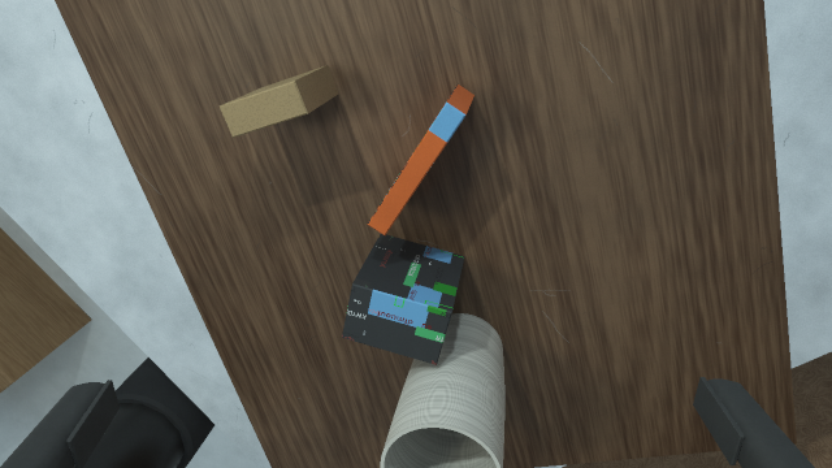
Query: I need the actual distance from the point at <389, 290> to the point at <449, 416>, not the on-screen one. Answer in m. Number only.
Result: 0.08
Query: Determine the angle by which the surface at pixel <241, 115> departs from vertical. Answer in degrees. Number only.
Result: 90
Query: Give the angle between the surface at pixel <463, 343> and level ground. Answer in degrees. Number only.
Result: 87
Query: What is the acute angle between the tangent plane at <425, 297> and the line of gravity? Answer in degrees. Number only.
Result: 1
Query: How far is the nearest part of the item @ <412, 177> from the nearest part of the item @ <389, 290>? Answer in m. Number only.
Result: 0.03
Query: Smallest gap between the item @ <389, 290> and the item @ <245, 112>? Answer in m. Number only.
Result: 0.10
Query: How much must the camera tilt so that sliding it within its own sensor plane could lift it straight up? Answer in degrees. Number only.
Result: 65
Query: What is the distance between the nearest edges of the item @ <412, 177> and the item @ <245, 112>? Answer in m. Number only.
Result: 0.06
